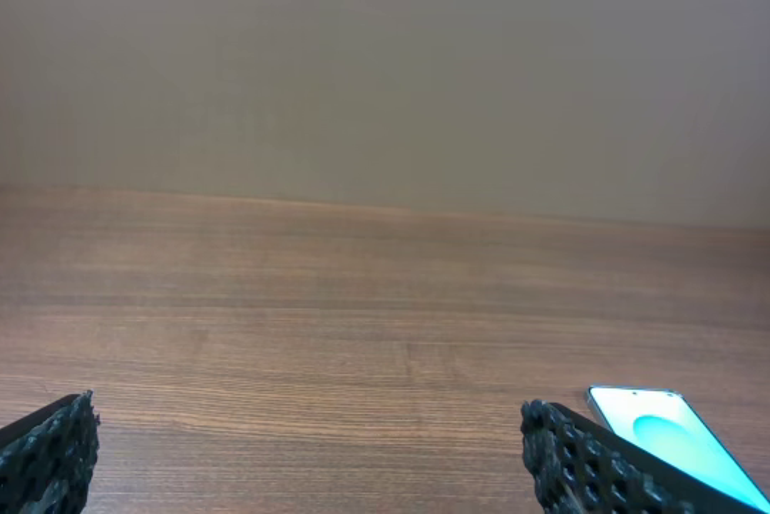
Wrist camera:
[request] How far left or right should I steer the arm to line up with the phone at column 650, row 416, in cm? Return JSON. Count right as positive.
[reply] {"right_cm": 23.3}
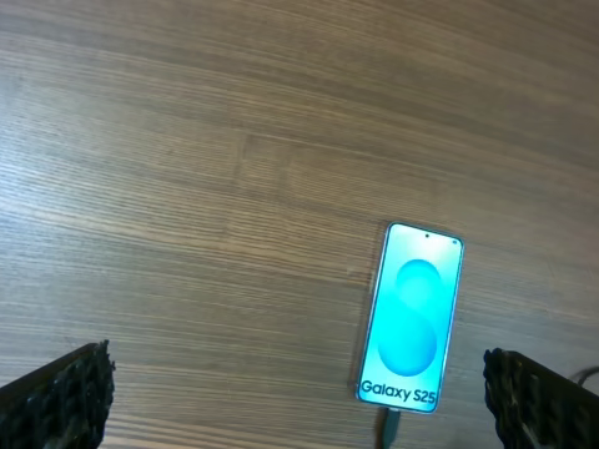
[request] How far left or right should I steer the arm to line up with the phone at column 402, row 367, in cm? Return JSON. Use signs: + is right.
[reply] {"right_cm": 7.6}
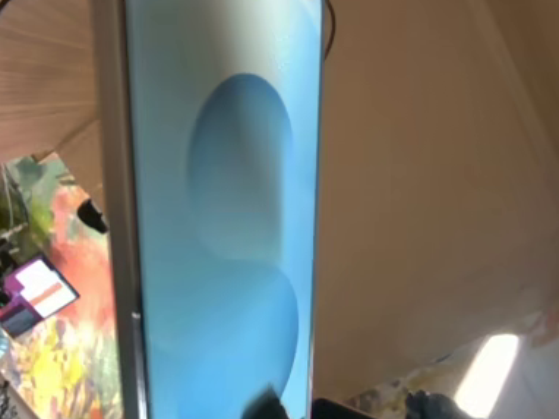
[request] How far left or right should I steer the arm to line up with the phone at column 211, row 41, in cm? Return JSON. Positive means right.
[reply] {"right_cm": -0.1}
